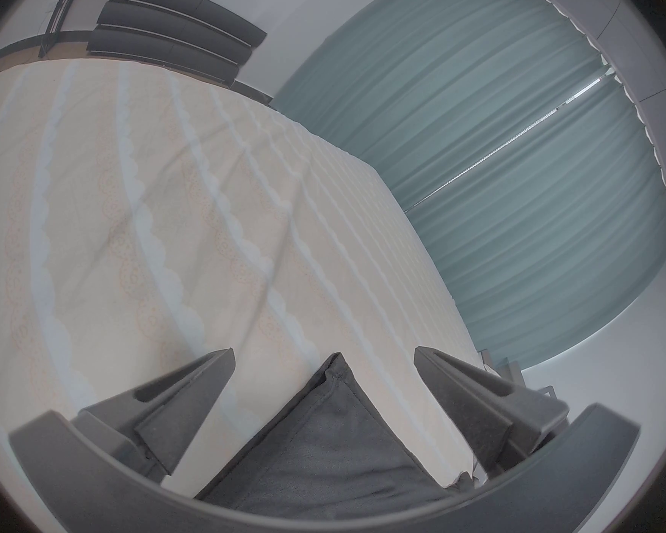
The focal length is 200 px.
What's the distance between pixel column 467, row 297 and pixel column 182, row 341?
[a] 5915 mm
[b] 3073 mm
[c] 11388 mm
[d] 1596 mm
d
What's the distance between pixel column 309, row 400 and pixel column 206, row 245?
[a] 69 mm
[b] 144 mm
b
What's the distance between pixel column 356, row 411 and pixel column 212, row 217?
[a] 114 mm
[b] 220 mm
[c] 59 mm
b
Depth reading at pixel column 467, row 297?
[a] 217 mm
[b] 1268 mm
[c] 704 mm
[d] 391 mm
b
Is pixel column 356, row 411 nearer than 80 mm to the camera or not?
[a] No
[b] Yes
a
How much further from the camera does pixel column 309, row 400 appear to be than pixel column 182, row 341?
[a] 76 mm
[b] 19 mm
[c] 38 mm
c
